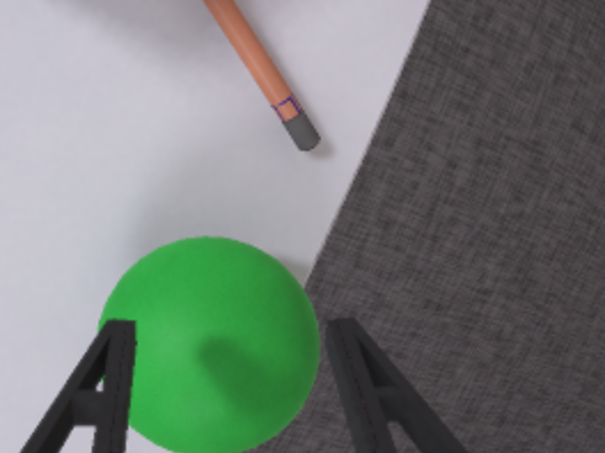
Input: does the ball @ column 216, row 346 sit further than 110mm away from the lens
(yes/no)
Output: yes
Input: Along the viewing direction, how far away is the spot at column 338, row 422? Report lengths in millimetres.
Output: 1081
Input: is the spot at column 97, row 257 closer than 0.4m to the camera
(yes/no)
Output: yes
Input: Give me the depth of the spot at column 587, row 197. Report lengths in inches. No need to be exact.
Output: 43
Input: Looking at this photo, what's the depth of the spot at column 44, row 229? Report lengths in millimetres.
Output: 217
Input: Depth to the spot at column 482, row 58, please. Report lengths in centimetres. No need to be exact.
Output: 95
